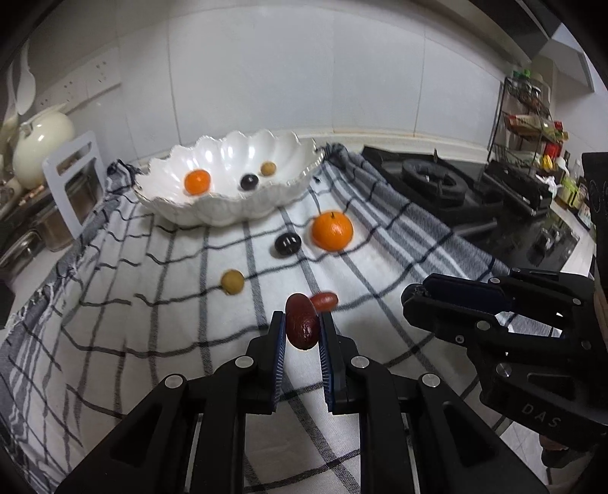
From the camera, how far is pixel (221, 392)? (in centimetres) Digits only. 6.2
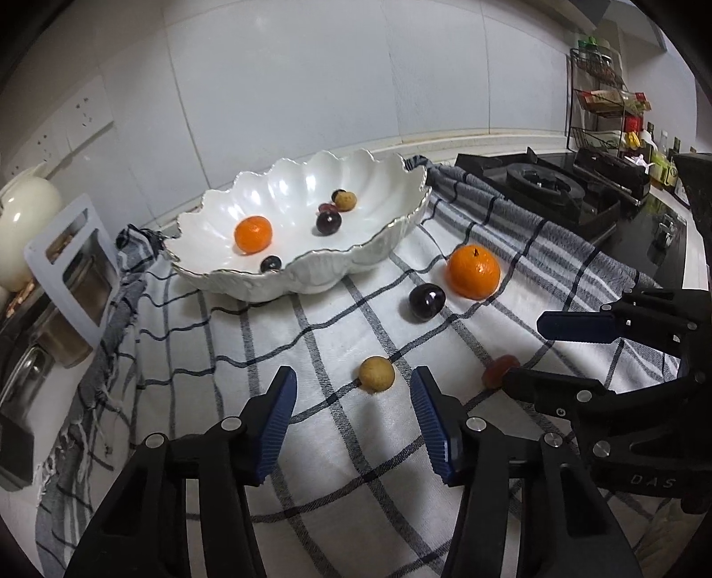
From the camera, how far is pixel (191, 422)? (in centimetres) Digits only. 16.4
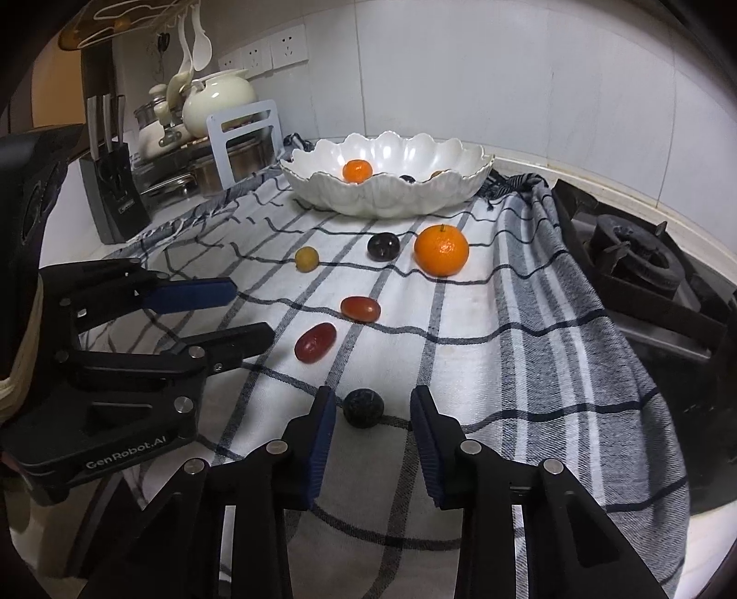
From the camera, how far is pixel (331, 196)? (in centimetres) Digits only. 27.1
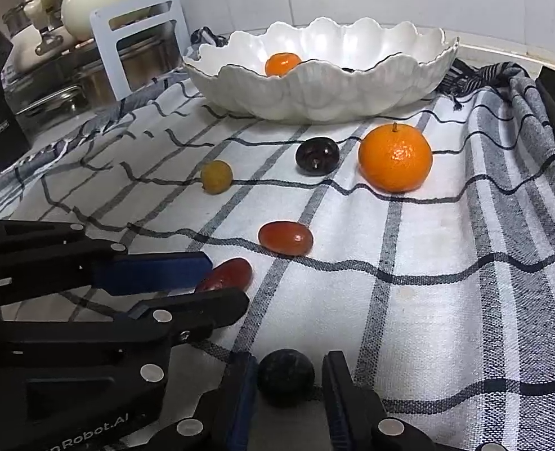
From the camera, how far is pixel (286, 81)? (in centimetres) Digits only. 23.6
